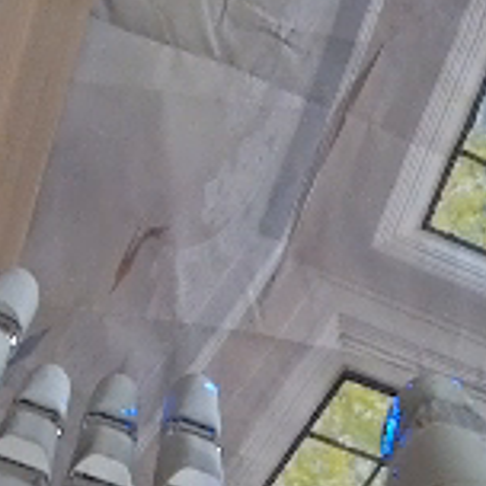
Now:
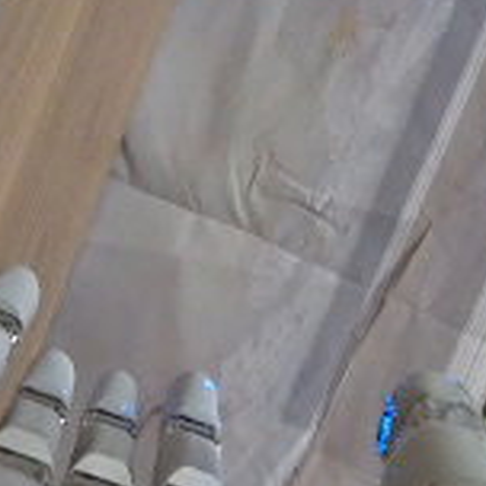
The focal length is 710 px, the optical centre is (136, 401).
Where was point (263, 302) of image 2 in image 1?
[238, 127]
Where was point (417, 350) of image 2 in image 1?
[373, 162]
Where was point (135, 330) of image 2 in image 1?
[125, 163]
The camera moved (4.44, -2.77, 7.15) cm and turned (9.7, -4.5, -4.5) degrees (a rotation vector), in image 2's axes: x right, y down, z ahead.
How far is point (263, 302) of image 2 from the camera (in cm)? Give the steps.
Match in image 1: (238, 127)
Lens distortion: small, but non-square pixels can throw off triangulation
Depth ≈ 47.3 cm
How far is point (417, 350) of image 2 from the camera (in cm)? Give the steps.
Match in image 1: (373, 162)
Lens distortion: small, but non-square pixels can throw off triangulation
Depth ≈ 46.0 cm
